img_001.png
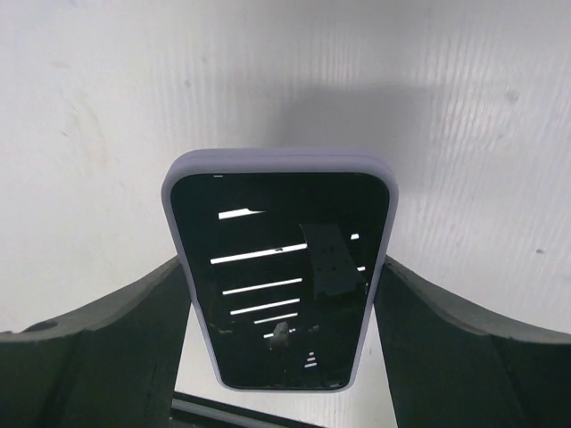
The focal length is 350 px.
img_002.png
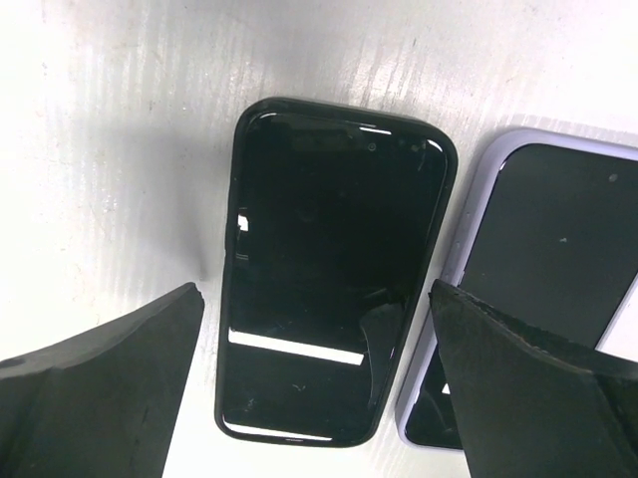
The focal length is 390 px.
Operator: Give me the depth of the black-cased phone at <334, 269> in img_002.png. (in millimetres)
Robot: 150 millimetres
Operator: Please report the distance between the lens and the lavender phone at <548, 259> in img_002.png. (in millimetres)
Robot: 147 millimetres
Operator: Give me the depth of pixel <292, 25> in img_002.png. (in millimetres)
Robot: 122 millimetres
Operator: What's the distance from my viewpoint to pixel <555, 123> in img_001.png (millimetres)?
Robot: 163 millimetres
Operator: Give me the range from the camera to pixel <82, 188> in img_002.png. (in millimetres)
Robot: 139 millimetres
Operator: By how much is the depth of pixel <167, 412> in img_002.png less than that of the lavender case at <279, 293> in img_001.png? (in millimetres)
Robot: 22 millimetres
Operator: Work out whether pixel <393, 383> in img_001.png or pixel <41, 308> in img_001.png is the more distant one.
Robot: pixel <41, 308> in img_001.png
